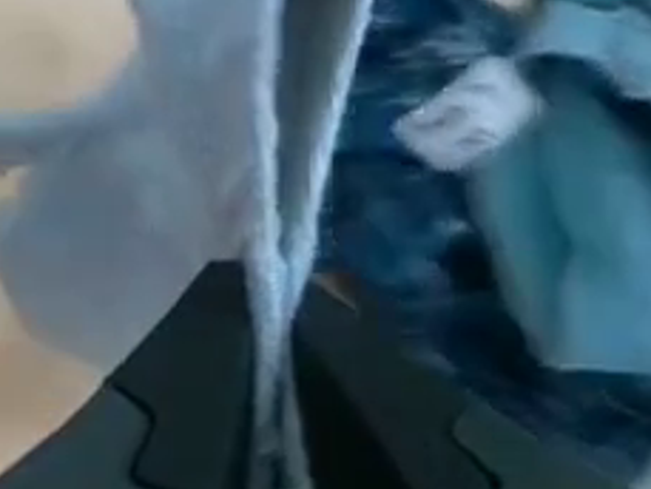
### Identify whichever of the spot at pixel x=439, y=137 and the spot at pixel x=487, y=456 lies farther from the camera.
the spot at pixel x=439, y=137

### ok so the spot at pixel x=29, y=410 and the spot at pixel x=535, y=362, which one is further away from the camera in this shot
the spot at pixel x=535, y=362

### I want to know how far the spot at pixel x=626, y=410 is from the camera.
roughly 410mm

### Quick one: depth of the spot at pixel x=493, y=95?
roughly 388mm

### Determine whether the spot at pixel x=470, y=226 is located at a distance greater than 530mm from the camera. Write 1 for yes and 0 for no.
0

